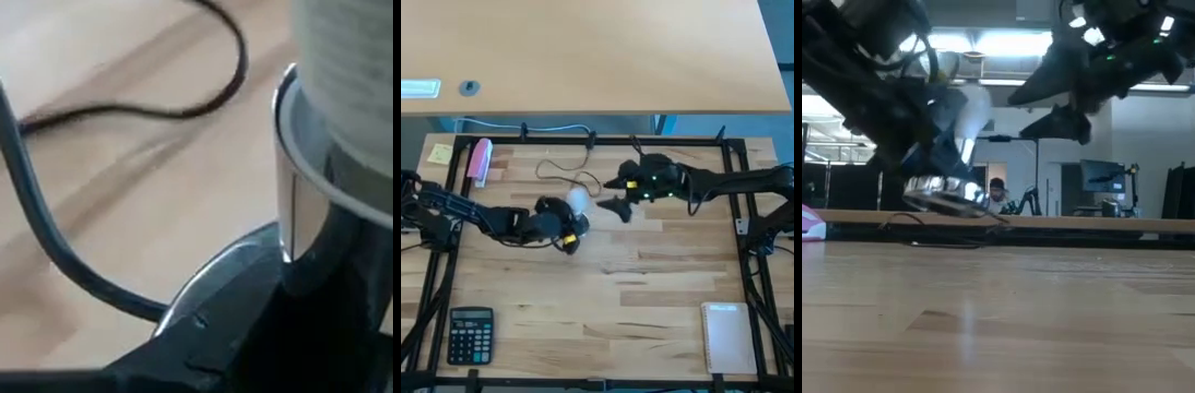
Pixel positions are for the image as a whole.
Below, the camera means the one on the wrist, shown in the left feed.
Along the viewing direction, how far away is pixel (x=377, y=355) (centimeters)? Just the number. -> 6.9
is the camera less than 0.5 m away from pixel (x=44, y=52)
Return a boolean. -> true
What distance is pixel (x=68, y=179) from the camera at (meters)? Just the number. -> 0.220
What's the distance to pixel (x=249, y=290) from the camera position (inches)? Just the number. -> 3.3
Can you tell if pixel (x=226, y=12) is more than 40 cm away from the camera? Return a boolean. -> false
